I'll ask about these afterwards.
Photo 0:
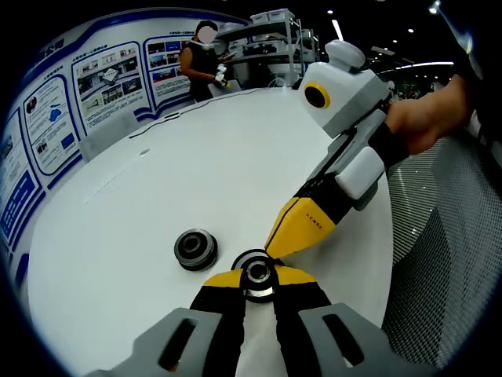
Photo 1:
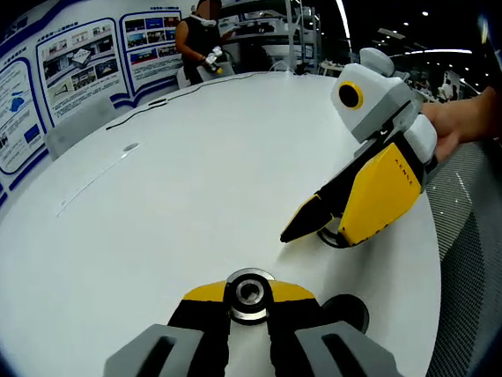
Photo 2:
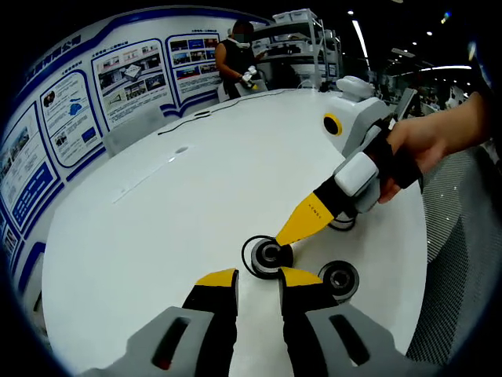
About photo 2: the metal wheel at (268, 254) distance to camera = 16 centimetres
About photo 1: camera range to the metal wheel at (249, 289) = 12 centimetres
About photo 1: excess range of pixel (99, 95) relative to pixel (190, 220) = 112 centimetres
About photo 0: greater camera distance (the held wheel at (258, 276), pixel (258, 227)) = pixel (258, 227)
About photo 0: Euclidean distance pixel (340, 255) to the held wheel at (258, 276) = 9 centimetres
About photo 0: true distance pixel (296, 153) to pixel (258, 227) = 18 centimetres
